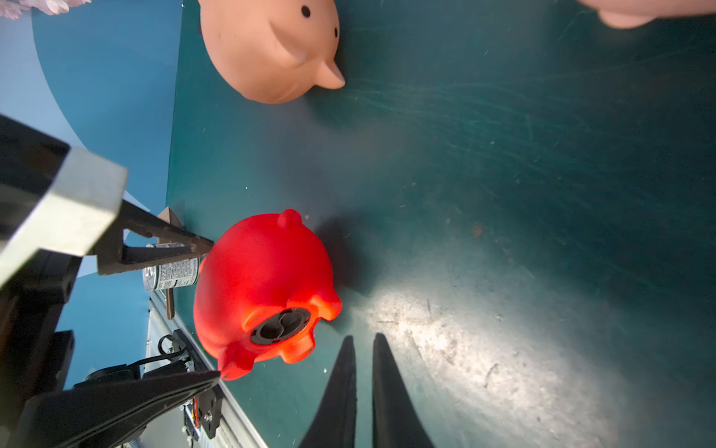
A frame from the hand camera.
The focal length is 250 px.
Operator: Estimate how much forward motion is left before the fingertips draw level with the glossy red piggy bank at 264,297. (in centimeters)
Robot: 6.0 centimeters.
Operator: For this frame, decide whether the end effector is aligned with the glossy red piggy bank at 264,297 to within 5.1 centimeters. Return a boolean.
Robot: False
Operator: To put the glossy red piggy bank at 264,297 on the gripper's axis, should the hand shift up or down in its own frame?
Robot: Down.
